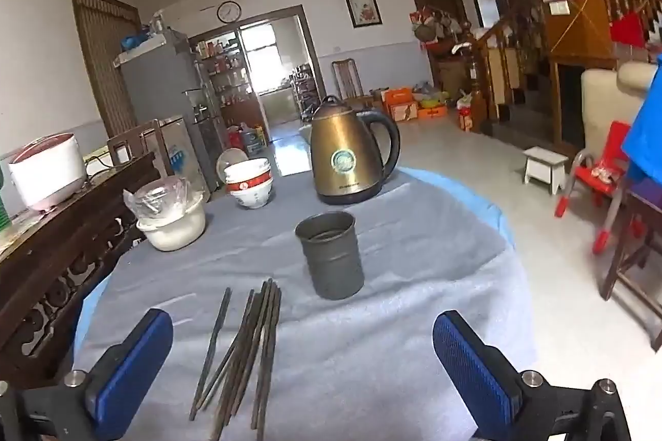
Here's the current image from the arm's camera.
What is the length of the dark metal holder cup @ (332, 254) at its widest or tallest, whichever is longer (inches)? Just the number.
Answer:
4.9
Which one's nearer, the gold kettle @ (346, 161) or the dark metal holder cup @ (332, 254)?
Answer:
dark metal holder cup
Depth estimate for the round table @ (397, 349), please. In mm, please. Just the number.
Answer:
315
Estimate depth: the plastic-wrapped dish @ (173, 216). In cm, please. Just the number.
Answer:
67.5
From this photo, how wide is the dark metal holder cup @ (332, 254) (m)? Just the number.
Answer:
0.074
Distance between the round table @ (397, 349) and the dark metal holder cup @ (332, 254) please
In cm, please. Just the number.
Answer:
14.4
